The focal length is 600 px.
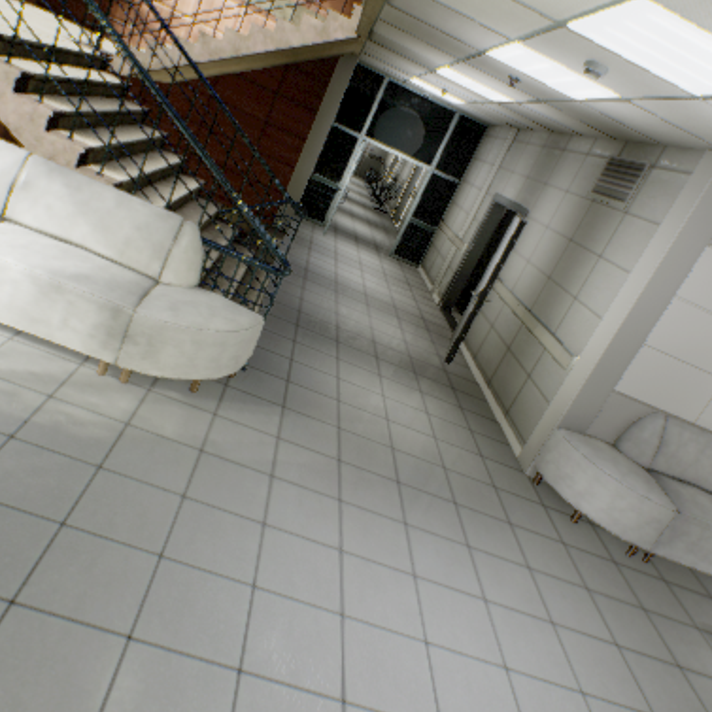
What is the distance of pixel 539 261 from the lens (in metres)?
7.51

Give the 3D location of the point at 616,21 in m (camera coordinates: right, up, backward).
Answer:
(1.35, 1.74, -3.07)

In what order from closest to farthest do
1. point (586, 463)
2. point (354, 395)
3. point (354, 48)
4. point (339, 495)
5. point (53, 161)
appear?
point (339, 495)
point (53, 161)
point (586, 463)
point (354, 395)
point (354, 48)

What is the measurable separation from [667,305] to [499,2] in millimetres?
3017

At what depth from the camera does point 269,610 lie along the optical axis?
3.09 m

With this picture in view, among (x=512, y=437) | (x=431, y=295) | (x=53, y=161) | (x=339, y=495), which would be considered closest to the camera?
(x=339, y=495)

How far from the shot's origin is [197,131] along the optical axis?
1020cm

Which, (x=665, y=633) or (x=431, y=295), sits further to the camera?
(x=431, y=295)

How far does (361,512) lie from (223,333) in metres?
1.61

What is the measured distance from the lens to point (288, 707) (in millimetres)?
2678

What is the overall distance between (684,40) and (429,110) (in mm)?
9775

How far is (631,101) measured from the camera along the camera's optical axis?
15.1 feet

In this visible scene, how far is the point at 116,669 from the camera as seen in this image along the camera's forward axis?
249 cm

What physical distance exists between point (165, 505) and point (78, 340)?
1.43 metres

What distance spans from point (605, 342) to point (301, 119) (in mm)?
6932

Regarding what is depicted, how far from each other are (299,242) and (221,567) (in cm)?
803

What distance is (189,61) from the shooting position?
673cm

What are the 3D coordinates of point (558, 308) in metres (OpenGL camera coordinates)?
(2.20, 0.53, -6.60)

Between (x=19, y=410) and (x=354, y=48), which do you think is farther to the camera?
(x=354, y=48)

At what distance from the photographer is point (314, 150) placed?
10365 millimetres

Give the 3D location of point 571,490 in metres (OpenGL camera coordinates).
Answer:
(1.89, -1.17, -5.40)

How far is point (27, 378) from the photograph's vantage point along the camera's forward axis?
3884 mm

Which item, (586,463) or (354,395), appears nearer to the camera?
(586,463)
